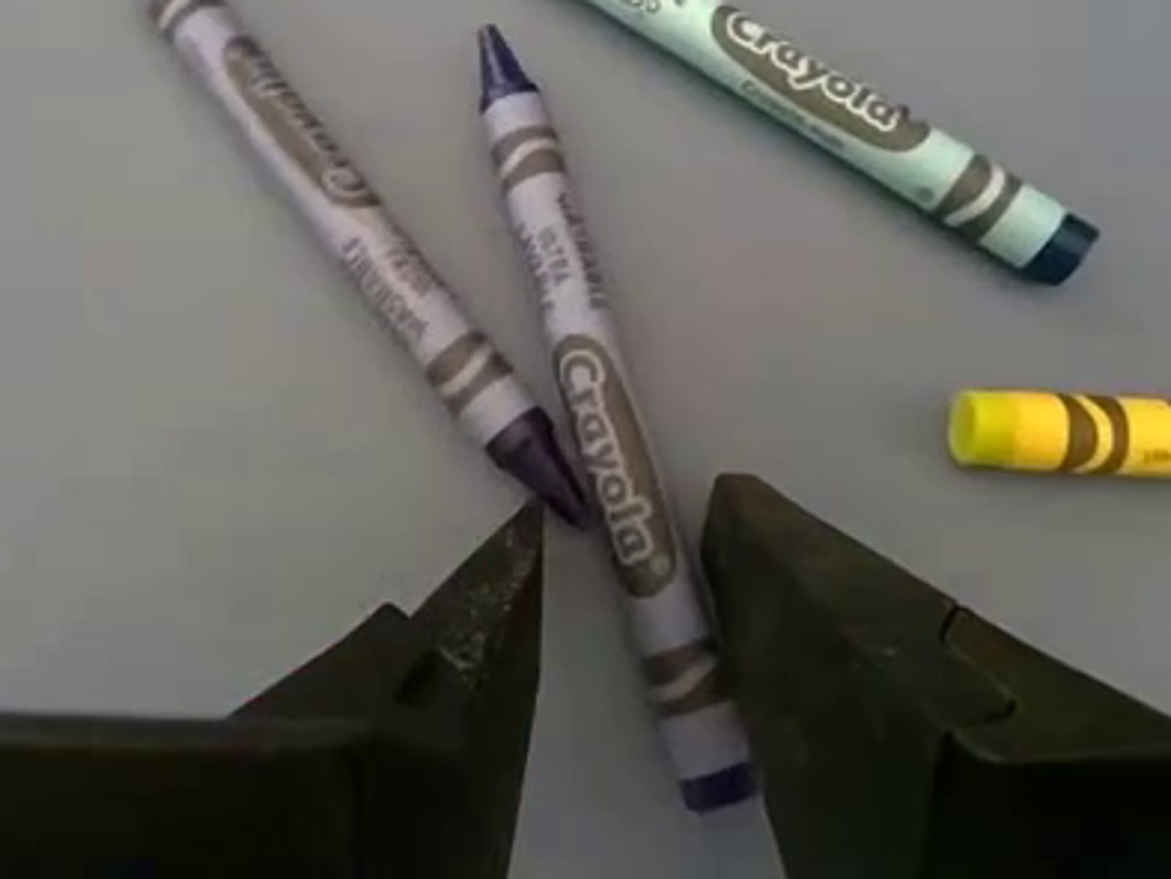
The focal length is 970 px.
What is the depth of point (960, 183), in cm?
11.1
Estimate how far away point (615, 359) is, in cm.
10.8
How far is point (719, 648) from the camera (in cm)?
10.0
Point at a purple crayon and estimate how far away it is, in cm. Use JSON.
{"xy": [597, 406], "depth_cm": 10.7}
